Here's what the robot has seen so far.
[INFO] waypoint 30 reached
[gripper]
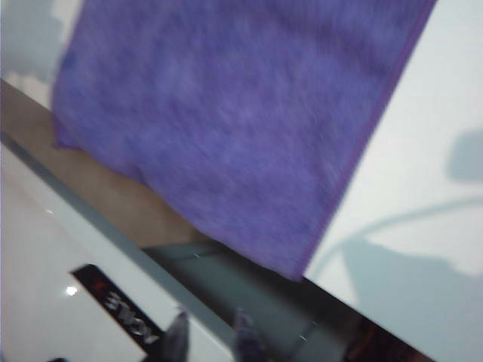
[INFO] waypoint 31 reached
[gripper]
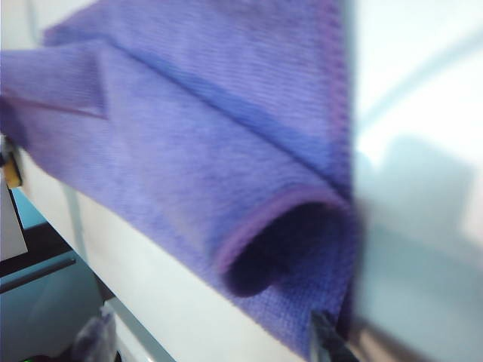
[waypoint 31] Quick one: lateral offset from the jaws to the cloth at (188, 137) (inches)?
Left 0.6 inches

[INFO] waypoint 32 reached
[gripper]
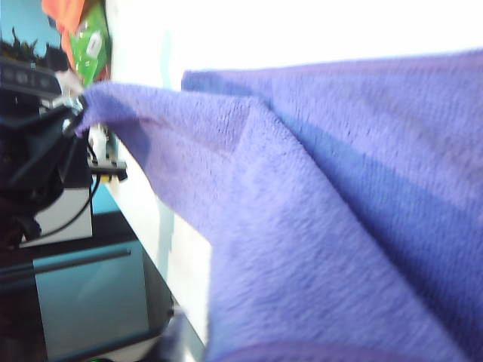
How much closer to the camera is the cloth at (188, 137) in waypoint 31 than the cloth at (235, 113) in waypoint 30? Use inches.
3.9 inches

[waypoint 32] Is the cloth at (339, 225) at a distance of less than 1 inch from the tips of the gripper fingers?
No

